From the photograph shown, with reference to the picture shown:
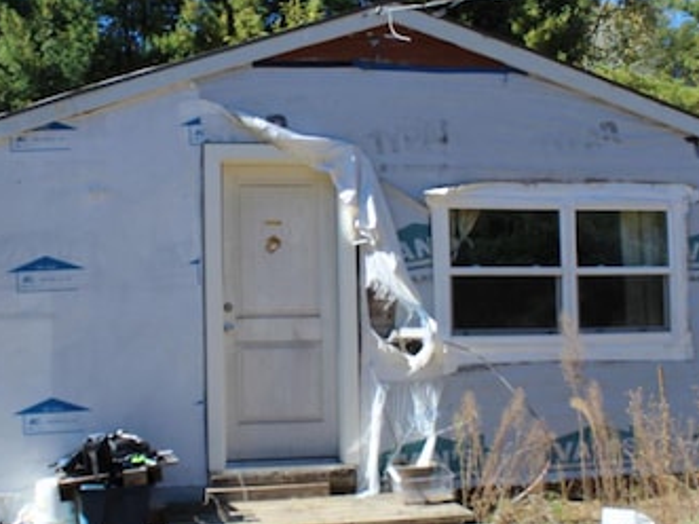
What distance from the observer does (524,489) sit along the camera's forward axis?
806 cm

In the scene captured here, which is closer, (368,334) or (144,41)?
(368,334)

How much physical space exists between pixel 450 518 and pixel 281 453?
143 centimetres

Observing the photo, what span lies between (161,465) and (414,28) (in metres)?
3.69

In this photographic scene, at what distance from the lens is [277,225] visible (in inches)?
314

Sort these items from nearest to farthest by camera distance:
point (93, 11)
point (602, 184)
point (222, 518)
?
point (222, 518), point (602, 184), point (93, 11)

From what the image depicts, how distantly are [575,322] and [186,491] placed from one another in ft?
10.0

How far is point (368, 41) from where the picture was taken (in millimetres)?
8130

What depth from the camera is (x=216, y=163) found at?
7696 mm

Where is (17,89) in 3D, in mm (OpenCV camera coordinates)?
(-5615, -2916, 18403)

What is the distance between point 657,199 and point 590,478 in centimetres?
216

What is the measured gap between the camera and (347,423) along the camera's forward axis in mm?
7818

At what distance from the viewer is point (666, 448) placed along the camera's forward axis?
7357 mm

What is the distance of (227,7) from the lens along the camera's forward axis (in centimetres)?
1953

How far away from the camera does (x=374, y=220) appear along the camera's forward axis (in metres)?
7.60

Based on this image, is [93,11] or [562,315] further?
[93,11]

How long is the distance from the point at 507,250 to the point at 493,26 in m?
12.4

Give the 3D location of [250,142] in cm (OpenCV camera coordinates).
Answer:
(-70, -84, 778)

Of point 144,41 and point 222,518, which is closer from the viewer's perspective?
point 222,518

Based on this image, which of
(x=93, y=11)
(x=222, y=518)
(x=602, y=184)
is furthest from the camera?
(x=93, y=11)

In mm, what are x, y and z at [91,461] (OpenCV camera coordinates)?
(-1571, 1217, 6648)

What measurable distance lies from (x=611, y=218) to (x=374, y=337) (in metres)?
2.16

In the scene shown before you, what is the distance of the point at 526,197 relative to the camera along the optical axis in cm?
822
